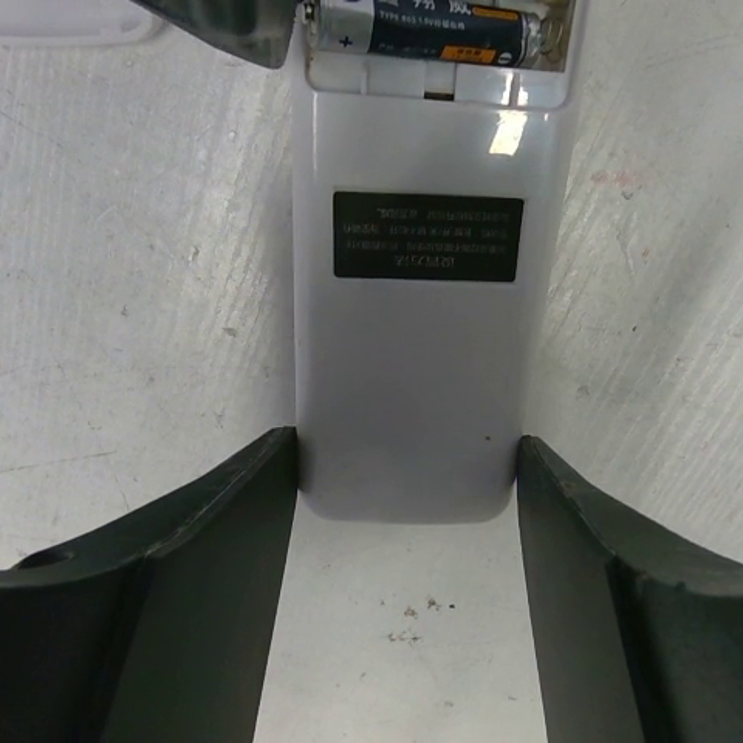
1. Is the detached white battery cover at (6, 27) closer to the image's left edge than to its right edge?
(1) no
(2) yes
(2) yes
2. To spot the detached white battery cover at (6, 27) near the end of an edge-to-edge sweep of the photo, should the sweep begin at the left or right edge?
(1) right
(2) left
(1) right
